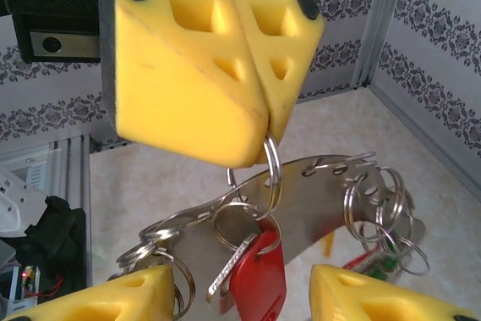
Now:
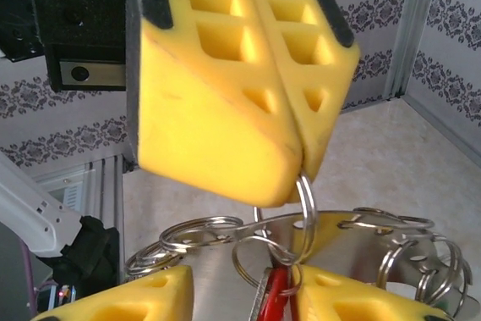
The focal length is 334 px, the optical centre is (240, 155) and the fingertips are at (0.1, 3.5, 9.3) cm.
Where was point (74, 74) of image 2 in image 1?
[46, 45]
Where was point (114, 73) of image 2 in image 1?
[87, 44]
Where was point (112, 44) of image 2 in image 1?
[84, 15]
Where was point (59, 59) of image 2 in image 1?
[29, 30]
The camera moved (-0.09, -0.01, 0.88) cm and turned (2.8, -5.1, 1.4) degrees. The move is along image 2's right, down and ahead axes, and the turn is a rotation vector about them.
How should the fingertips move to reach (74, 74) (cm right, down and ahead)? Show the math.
Same point in image 1: (46, 45)
Lens distortion: too large to triangulate
Depth by eye ≈ 12.4 cm
Right of the camera = (x - centre x) * depth / focal length = (74 - 240) * 12.4 / 334 = -6.2 cm
Down from the camera = (y - centre y) * depth / focal length = (74 - 155) * 12.4 / 334 = -3.0 cm
From the fingertips = (right, down, depth) - fingertips = (-6.2, -3.0, 12.4) - (0.1, 3.5, 9.3) = (-6.3, -6.5, 3.1) cm
Would the fingertips close on that exact spot? no
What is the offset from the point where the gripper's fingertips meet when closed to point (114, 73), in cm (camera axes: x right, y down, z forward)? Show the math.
Same point in image 1: (87, 44)
Lens distortion: small
With the camera's turn undone = (87, 44) rotated by (-2.8, 5.1, -1.4) degrees = (121, 69)
Shift in x = 121 - 114 = 7 px, too small to triangulate
Depth by eye ≈ 12.8 cm
Right of the camera = (x - centre x) * depth / focal length = (114 - 240) * 12.8 / 334 = -4.8 cm
Down from the camera = (y - centre y) * depth / focal length = (73 - 155) * 12.8 / 334 = -3.1 cm
From the fingertips = (right, down, depth) - fingertips = (-4.8, -3.1, 12.8) - (0.1, 3.5, 9.3) = (-4.9, -6.6, 3.5) cm
Would the fingertips close on that exact spot? no
